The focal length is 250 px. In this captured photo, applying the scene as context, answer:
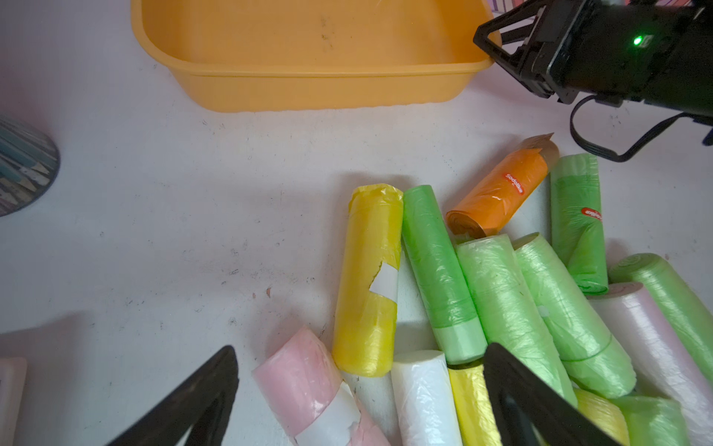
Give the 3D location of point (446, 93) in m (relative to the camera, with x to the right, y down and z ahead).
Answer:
(0.106, -0.141, 0.297)

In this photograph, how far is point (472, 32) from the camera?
303mm

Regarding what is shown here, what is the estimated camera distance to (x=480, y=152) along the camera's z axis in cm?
30.8

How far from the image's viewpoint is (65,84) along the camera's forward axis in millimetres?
243

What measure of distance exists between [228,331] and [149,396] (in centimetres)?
6.3

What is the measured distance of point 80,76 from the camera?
0.248m

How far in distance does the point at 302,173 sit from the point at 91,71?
0.232 m

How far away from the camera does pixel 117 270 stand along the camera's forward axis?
204 mm

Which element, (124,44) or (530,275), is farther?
(124,44)

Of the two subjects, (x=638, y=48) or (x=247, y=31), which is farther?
(x=247, y=31)

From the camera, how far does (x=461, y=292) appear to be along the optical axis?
21.3 cm

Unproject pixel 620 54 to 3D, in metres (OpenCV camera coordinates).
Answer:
(0.199, -0.117, 0.188)

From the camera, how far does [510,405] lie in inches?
3.13

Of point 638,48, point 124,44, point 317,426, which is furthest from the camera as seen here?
point 124,44

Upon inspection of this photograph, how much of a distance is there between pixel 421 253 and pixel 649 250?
321 mm

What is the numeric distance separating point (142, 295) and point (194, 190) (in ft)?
0.302

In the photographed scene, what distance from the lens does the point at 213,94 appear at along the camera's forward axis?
23.7cm
